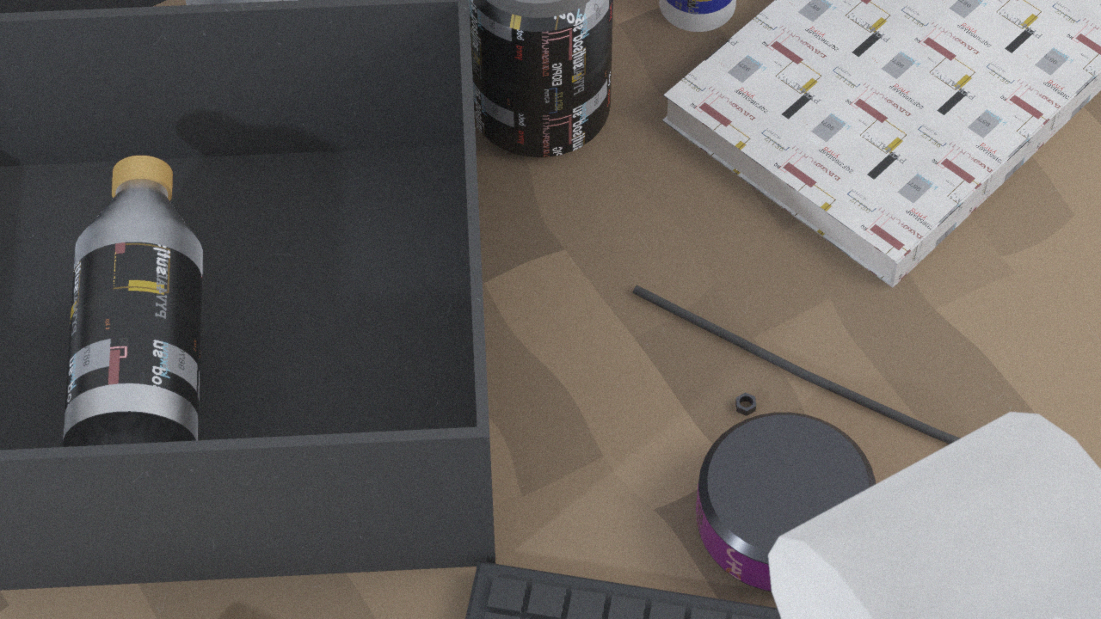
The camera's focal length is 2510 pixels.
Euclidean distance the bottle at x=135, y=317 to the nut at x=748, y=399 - 0.31 m
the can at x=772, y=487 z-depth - 1.19 m
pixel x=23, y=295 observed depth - 1.30 m
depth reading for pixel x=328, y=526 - 1.17 m
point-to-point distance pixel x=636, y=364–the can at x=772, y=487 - 0.12 m
